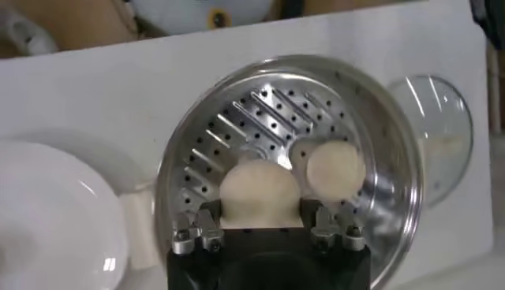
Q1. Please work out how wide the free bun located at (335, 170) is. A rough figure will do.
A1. Around 7 centimeters across.

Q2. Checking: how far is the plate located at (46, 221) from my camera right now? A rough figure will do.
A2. Roughly 41 centimeters.

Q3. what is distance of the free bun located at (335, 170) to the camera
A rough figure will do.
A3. Depth: 31 centimeters.

